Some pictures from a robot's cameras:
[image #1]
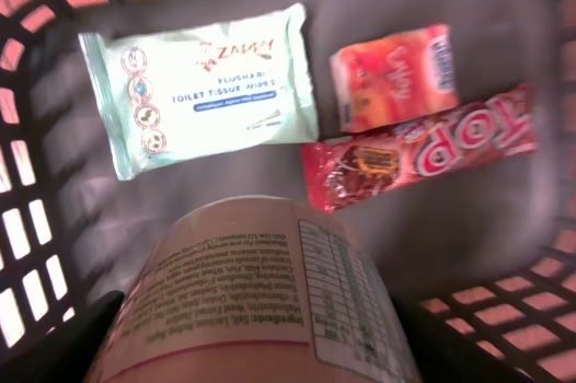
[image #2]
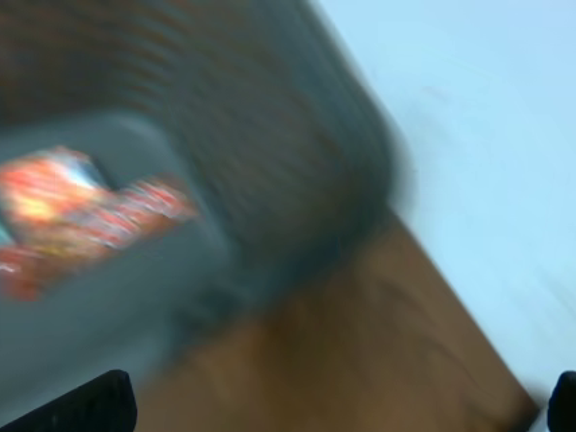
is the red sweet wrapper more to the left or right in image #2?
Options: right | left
left
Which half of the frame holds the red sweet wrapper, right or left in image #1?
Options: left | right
right
